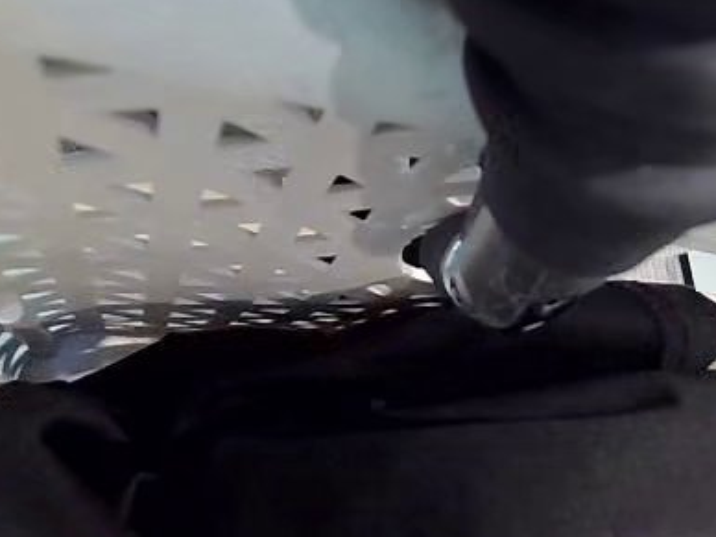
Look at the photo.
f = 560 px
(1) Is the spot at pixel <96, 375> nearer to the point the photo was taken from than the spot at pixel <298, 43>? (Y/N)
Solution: N.
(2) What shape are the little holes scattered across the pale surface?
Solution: Many of them are triangular.
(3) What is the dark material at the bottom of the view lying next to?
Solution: It is next to a pale wall with holes in it.
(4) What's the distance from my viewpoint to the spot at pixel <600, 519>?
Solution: 12.1 cm.
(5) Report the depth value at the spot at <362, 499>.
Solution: 12.5 cm.
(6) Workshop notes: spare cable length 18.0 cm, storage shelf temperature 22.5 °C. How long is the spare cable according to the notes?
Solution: The spare cable is 18.0 cm long.
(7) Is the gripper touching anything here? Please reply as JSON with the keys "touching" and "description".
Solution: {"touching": true, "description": "soft-looking dark material"}
